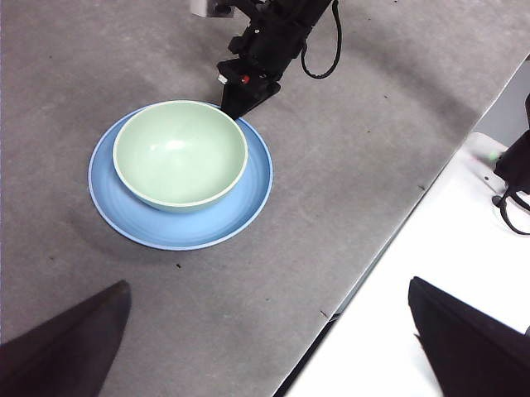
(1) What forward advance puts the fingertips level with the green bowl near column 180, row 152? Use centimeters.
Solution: Approx. 34.7 centimeters.
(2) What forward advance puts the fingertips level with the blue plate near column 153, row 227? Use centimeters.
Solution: Approx. 25.9 centimeters.
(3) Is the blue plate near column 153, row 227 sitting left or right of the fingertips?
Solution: Left.
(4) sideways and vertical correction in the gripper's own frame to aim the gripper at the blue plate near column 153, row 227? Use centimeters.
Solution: 12.6 centimeters to the left; 9.8 centimeters down.
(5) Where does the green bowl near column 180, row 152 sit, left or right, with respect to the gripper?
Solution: Left.
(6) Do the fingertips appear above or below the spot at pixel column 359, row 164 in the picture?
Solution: Below.
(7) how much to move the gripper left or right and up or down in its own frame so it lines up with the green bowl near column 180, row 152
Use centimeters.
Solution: 11.2 centimeters to the left; 3.7 centimeters down.
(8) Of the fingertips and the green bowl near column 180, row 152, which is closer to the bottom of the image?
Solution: The fingertips.
